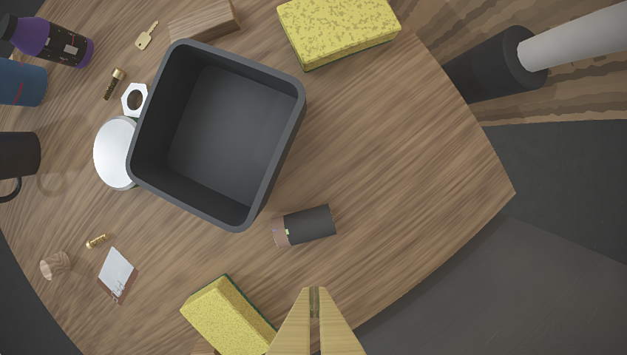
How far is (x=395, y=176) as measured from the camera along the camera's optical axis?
293mm

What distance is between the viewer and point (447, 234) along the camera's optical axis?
0.990 ft

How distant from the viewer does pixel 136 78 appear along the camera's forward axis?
0.275 meters

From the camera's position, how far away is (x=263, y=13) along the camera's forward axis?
10.61 inches

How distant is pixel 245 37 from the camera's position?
0.895 feet

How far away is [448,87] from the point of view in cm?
28.1

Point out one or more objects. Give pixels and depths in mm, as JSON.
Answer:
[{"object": "bolt", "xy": [117, 77], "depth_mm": 259}, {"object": "sponge", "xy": [228, 319], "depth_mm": 269}, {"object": "nut", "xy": [132, 98], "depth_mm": 269}, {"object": "can", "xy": [114, 151], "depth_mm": 251}, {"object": "block", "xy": [205, 23], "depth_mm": 241}, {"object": "battery", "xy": [303, 226], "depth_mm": 265}]

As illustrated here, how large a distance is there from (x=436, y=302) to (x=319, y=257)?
204 millimetres

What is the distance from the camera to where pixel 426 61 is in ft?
0.911

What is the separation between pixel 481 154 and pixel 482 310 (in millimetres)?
196

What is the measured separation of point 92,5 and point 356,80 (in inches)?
15.86

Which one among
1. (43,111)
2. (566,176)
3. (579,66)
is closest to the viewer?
(579,66)

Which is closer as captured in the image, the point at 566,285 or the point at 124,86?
the point at 566,285

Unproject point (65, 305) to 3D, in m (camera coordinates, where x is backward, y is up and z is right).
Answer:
(-0.314, -0.229, -0.446)

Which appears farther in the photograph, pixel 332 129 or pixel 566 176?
pixel 566 176

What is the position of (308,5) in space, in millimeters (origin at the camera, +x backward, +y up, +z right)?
(-235, 169, -5)

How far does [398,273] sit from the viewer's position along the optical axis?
0.307 metres

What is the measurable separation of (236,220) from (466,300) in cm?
31.4
